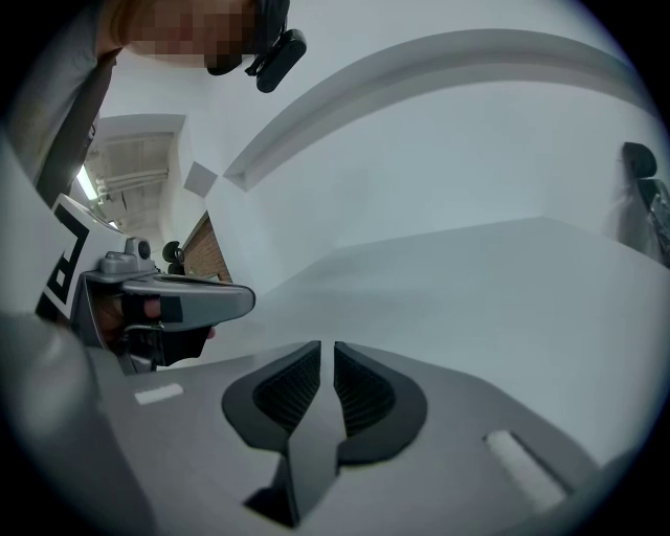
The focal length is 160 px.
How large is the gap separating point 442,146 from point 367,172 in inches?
12.33

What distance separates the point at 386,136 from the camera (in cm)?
51.9

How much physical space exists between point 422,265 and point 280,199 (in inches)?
34.69

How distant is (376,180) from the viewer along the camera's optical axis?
24.03 inches

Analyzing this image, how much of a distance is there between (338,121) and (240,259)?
3.515 feet

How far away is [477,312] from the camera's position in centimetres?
15.1

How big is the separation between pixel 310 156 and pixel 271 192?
0.359 metres

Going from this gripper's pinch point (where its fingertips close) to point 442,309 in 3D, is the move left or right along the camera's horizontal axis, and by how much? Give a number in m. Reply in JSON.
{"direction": "right", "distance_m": 0.152}

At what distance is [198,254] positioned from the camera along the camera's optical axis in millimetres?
2276

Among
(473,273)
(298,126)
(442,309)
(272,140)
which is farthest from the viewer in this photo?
(272,140)

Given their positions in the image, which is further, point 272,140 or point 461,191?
point 272,140

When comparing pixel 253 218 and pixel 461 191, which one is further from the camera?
pixel 253 218

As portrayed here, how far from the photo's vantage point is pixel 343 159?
0.643 m

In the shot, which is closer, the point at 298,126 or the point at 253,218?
the point at 298,126

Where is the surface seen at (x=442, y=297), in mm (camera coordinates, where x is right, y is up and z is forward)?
(159, -52, 205)

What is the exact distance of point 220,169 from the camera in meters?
0.889

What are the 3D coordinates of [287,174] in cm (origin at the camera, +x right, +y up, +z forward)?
(-27.2, 50.8, 81.5)

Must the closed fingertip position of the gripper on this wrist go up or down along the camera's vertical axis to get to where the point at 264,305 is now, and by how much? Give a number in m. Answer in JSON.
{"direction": "down", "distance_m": 0.057}

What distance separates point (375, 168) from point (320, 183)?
281 millimetres

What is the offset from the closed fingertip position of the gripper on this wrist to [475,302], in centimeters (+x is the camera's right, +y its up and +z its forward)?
(19.7, 0.0, 6.2)

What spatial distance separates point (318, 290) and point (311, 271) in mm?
183

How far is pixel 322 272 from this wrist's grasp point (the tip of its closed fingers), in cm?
39.6

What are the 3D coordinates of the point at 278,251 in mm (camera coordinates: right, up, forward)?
(-393, 79, 1074)

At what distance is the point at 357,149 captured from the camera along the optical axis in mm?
596

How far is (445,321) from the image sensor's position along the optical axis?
0.163 meters

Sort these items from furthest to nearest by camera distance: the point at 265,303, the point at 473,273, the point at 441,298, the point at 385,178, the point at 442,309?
the point at 385,178
the point at 265,303
the point at 473,273
the point at 441,298
the point at 442,309

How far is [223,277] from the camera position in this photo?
1968 mm
